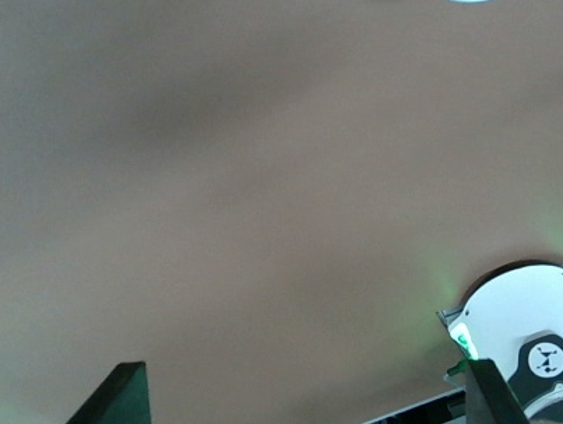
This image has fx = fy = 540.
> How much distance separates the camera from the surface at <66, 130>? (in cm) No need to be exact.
46 cm
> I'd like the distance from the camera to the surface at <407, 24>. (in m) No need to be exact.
0.41 m
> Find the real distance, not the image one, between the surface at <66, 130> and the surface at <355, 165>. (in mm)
249 mm
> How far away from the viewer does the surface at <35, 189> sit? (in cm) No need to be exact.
50 cm
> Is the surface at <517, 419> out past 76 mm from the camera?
Yes
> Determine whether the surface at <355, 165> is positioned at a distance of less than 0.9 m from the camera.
Yes
